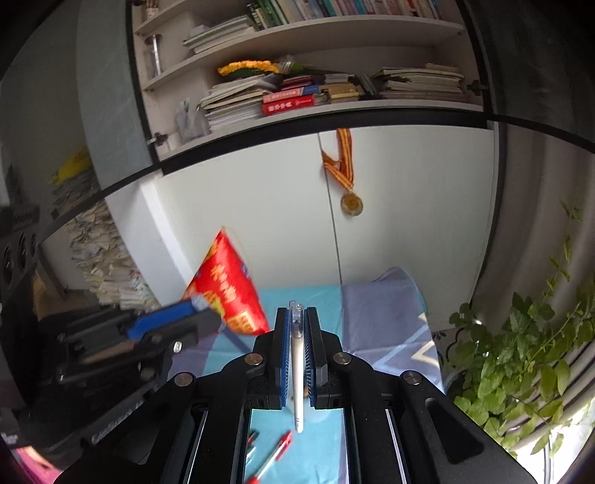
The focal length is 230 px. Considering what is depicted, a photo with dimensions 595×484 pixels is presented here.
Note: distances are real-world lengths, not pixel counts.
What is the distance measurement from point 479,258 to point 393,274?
1.415ft

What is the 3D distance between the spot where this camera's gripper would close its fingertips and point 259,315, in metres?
0.296

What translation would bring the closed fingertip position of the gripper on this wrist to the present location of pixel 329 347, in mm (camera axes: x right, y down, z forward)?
(13, 2, -41)

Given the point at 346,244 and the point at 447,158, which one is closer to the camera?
the point at 447,158

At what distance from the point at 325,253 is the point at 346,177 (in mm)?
246

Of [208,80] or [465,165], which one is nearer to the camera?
[465,165]

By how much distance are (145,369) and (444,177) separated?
27.21 inches

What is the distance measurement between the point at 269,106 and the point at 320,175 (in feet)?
0.747

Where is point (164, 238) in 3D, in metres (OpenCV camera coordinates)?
(-0.440, -0.054, 0.678)

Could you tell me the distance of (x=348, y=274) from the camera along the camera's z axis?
729mm

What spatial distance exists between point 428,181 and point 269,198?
0.447 metres

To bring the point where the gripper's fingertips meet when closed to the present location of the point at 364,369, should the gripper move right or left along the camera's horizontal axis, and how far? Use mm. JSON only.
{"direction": "right", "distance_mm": 23}

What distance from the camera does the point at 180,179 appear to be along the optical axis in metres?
0.619

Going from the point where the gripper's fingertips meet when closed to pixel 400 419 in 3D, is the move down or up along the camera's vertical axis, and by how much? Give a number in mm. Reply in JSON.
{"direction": "down", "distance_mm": 17}

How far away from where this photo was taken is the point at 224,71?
507 mm

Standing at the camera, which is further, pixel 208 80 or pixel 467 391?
pixel 208 80

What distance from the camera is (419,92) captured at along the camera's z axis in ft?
1.563

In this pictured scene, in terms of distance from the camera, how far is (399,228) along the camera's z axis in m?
0.614

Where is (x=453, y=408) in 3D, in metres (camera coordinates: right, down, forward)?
(0.049, 0.048, 0.046)

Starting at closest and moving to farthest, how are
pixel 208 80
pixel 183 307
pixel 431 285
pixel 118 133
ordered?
pixel 183 307 → pixel 118 133 → pixel 208 80 → pixel 431 285

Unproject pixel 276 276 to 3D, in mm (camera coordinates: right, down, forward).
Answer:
(-64, 75, 773)

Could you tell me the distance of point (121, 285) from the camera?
3.404 feet

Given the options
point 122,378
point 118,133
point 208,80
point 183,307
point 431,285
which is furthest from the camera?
point 431,285

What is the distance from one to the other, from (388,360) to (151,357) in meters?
0.339

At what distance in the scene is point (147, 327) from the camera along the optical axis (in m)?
0.117

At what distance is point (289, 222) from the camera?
65.5cm

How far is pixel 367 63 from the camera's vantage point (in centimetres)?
58.0
